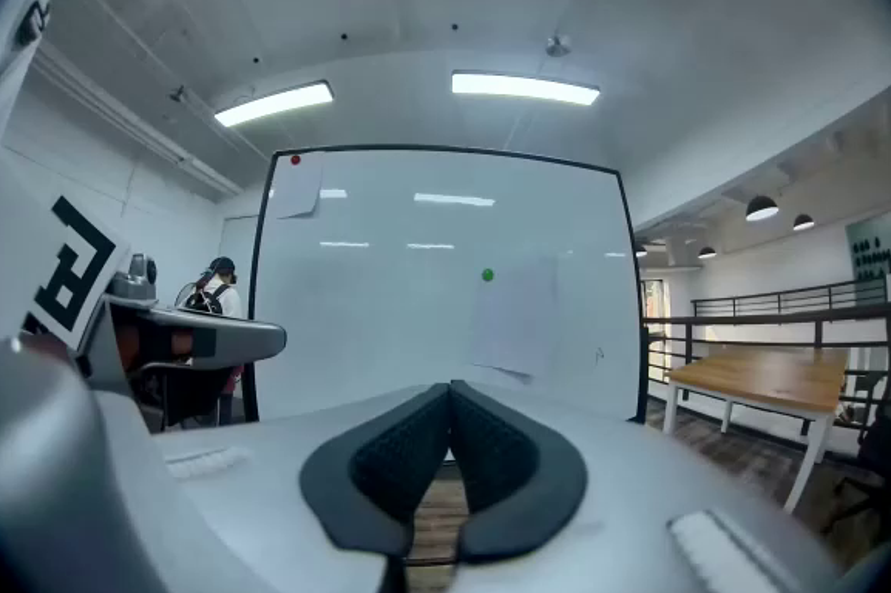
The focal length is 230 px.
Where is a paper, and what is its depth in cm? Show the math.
Location: (516, 312)
Edges: (513, 267), (513, 371)
Size in pixels = 371 − 267 = 104 px
True size ≈ 26.8 cm
Distance from the camera = focal length × true size ÷ size in pixels = 230 × 26.8 ÷ 104 = 59.3 cm
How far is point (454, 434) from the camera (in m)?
0.09
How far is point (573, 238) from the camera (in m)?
0.64
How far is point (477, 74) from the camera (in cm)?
144.5
